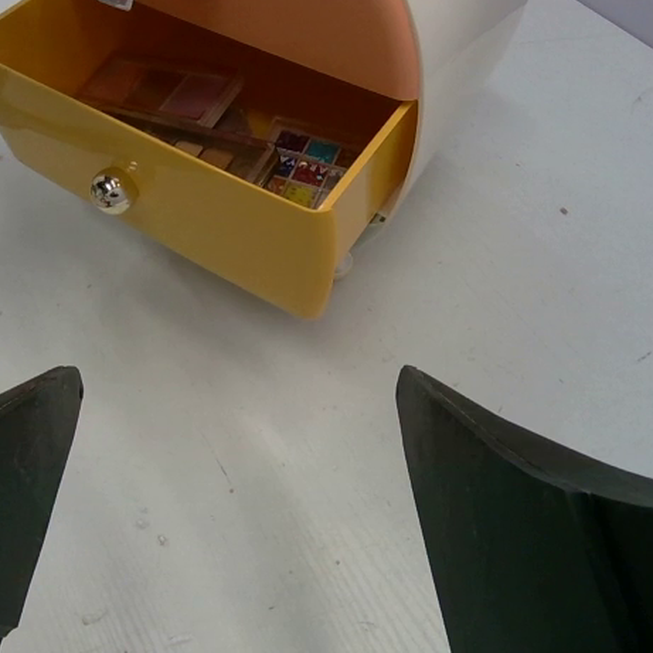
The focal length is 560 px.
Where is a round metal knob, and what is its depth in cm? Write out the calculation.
Location: (111, 199)
Edge pixels: (97, 175), (121, 212)
Apparent size = sqrt((121 - 97)^2 + (212 - 175)^2) = 44 px
Real size: about 2.0 cm
Depth = focal length * real size / apparent size = 560 * 2.0 / 44 = 25.5 cm
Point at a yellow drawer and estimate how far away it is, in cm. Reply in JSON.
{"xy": [31, 57], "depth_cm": 31.2}
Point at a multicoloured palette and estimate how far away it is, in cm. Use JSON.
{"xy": [312, 165], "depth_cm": 31.5}
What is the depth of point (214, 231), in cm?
25.6
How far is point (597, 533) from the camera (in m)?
0.06
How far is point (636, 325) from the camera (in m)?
0.37
